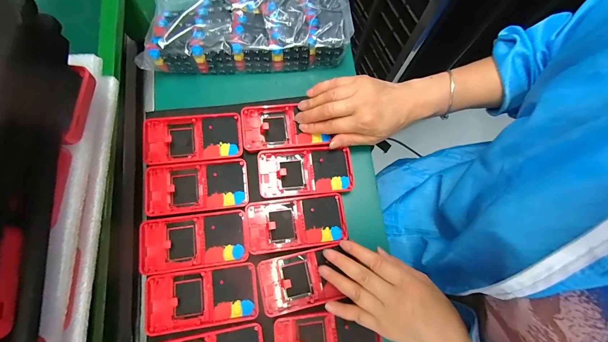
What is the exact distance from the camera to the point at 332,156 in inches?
14.77

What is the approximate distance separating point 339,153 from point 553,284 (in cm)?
24.5

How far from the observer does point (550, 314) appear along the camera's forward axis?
0.211m

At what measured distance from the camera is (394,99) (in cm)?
35.1

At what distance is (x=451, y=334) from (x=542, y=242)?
0.431 feet

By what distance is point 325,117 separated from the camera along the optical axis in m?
0.347

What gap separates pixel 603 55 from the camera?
0.212 m

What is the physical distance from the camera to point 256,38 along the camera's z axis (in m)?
0.381

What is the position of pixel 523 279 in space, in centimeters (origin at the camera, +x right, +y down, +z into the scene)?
(16.9, 8.3, 21.3)

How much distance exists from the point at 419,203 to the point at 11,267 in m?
0.413

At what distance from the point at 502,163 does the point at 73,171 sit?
38.1cm

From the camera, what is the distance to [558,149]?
22.9cm

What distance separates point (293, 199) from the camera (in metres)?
0.347

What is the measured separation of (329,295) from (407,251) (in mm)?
142

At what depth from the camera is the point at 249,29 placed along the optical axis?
389 millimetres

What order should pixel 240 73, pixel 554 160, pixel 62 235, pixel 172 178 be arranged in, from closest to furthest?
pixel 62 235 < pixel 554 160 < pixel 172 178 < pixel 240 73

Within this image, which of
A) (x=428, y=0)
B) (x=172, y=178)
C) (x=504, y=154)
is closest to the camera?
(x=504, y=154)

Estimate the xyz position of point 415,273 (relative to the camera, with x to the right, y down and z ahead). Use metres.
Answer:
(0.126, 0.116, 0.313)

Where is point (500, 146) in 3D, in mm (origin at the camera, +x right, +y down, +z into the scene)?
(202, -25, 283)

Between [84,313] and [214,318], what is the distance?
139 mm

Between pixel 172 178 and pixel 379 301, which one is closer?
pixel 379 301

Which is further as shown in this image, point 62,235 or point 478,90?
point 478,90

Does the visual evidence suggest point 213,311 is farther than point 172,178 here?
No
